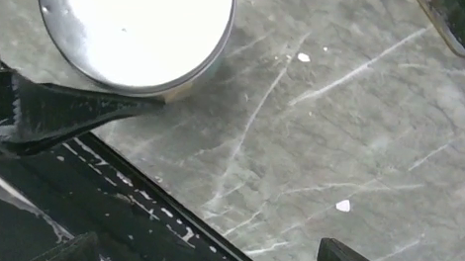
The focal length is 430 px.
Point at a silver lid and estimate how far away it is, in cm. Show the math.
Pixel: (137, 12)
Edge pixels: (46, 26), (231, 26)
Span in the image = 231 - 46 = 185 px
True span ≈ 7.6 cm
Depth = focal length * true span / span in the image = 430 * 7.6 / 185 = 17.7 cm
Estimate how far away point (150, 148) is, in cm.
31.1
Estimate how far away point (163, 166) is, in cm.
31.2
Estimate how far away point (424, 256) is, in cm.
30.3
